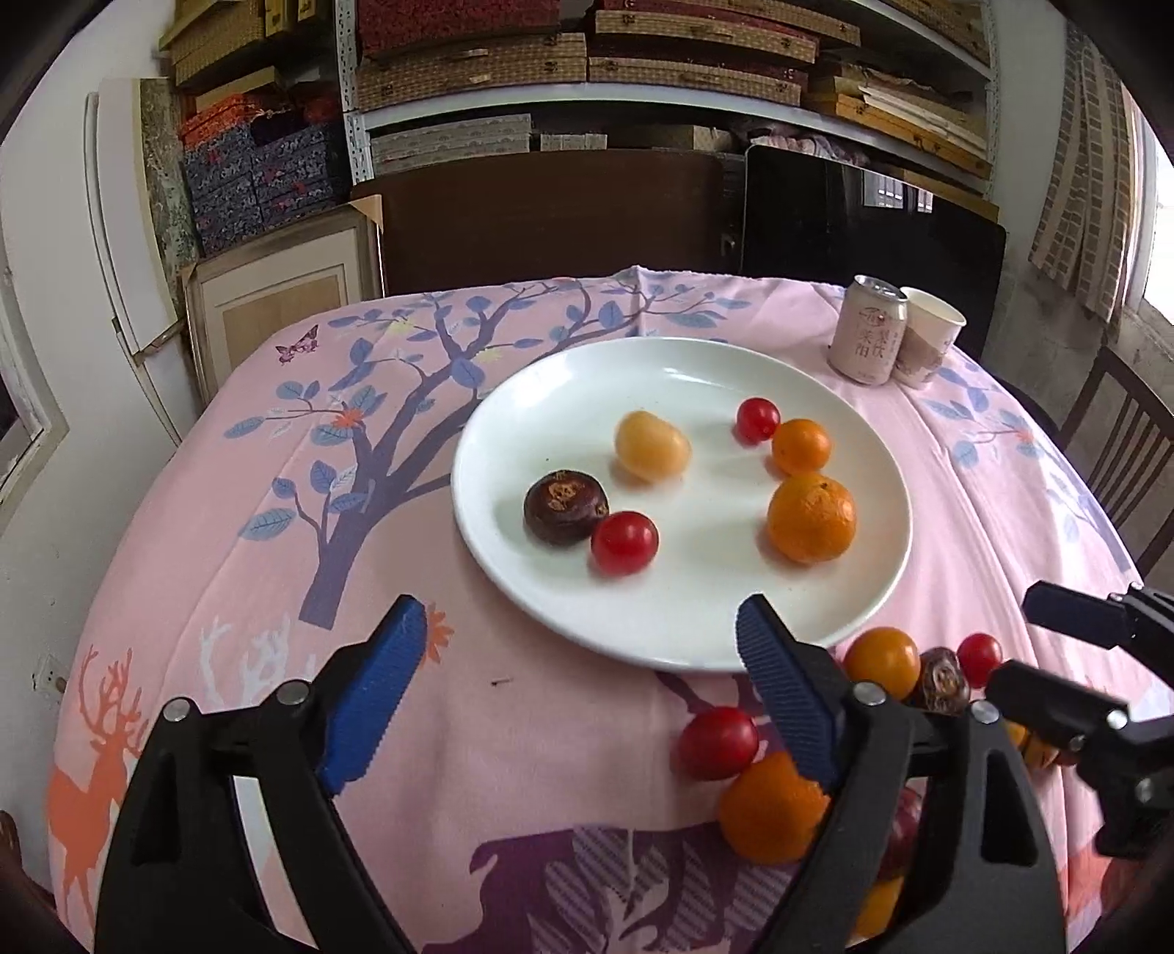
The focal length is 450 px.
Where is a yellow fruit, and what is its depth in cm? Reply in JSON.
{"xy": [651, 444], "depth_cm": 23.6}
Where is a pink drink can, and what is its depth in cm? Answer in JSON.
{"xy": [869, 329], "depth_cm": 31.4}
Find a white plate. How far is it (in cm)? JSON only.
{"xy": [660, 390], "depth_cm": 31.6}
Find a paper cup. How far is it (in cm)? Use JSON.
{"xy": [927, 334], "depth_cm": 30.4}
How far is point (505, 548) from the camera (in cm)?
21.1
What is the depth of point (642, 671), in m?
0.181
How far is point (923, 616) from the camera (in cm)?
18.7
